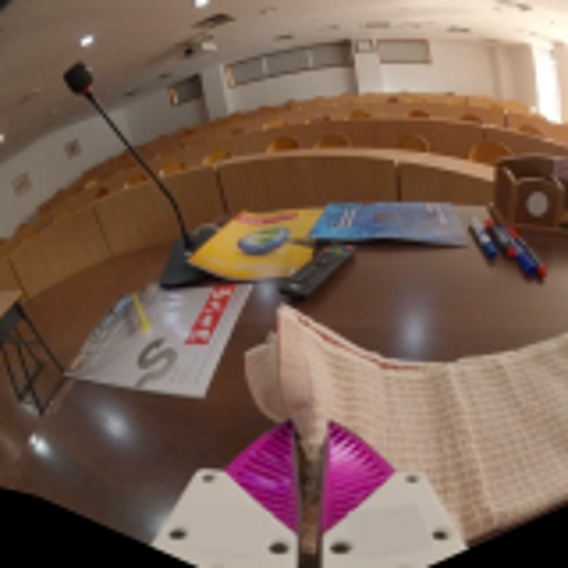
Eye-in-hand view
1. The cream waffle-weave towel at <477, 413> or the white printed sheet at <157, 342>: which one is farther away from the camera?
The white printed sheet is further.
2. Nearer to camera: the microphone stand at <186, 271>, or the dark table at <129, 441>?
The dark table is in front.
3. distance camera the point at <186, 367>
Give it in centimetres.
About 35.5 centimetres.
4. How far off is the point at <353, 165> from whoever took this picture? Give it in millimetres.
That's 1938 millimetres.
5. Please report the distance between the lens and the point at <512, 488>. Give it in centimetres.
Somewhere near 13.8 centimetres.
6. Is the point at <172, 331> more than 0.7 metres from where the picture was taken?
no
